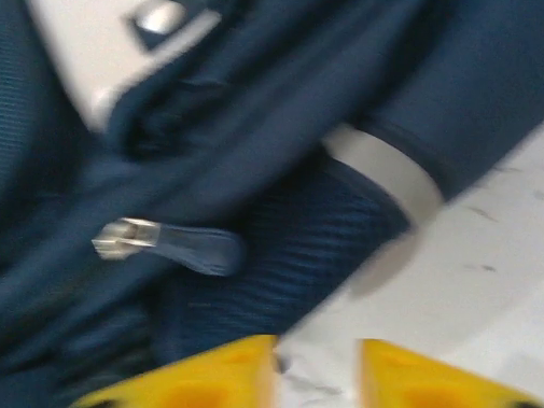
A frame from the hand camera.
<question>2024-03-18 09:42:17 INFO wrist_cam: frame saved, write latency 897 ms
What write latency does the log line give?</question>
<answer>897 ms</answer>
<question>On the wrist camera, does the arm need to shift up or down to be pointed dead at the student bag at (x=273, y=224)?</question>
<answer>Up</answer>
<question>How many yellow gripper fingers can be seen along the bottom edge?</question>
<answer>Two yellow gripper fingers can be seen.</answer>
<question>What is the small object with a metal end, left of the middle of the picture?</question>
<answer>It is a zipper pull with a dark blue tab.</answer>
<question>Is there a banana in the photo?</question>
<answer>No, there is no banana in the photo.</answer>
